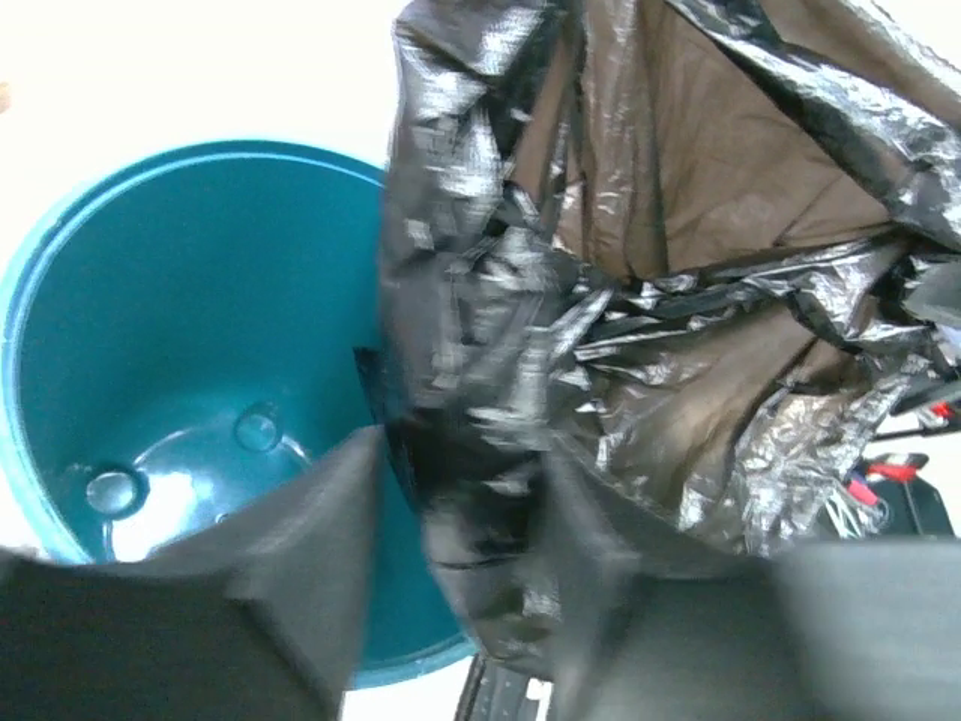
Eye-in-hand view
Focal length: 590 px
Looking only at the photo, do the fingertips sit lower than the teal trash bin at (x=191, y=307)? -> yes
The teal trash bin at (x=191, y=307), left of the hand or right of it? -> left
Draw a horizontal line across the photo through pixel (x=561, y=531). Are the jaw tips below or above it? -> above
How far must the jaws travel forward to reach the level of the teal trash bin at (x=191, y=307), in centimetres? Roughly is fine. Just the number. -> 18
